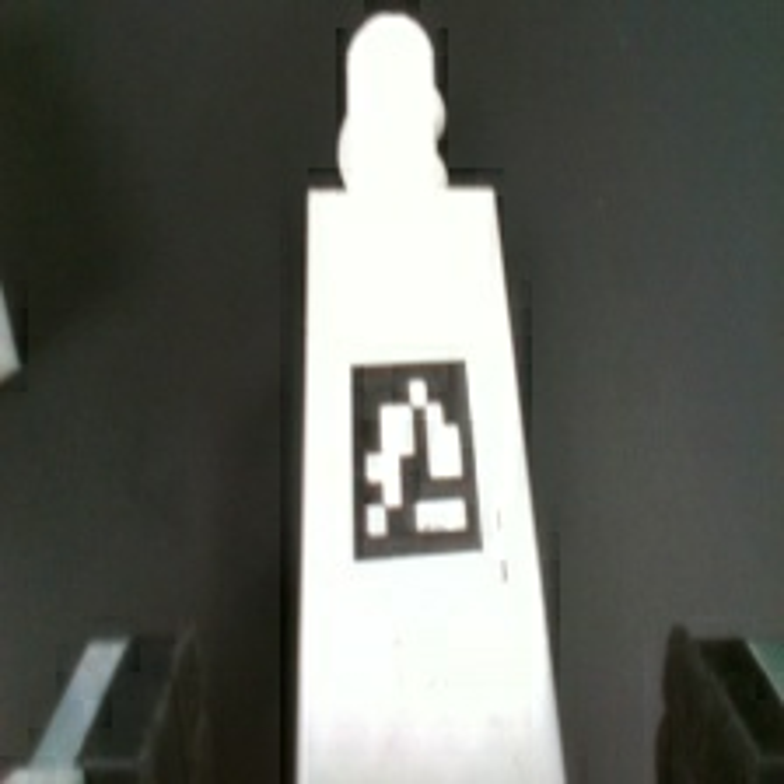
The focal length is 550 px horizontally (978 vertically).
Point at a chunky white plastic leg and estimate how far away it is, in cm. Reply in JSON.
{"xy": [425, 649], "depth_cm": 7.7}
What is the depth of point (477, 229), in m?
0.101
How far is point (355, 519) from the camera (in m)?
0.083
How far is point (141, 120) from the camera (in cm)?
14.8
